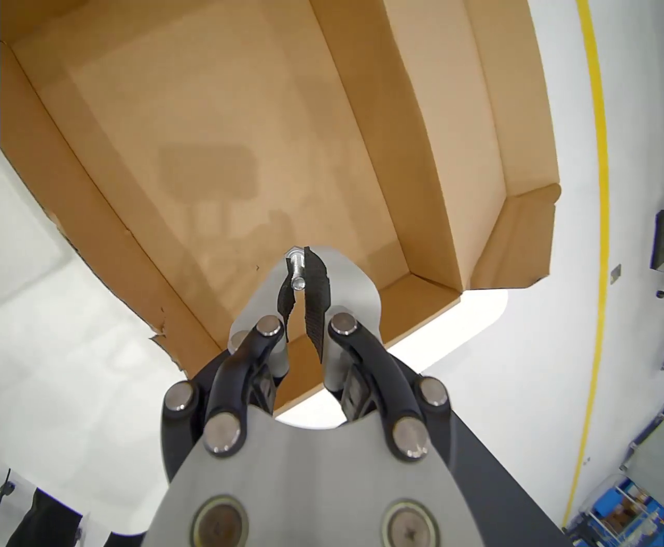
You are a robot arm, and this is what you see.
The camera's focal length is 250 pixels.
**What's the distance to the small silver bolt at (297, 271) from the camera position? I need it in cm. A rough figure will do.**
13

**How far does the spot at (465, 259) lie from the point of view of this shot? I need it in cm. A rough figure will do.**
21

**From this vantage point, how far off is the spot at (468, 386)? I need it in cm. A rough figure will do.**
153

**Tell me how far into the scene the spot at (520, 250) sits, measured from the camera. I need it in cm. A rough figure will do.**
23

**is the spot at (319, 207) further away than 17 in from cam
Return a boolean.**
false

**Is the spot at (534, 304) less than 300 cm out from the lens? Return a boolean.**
true

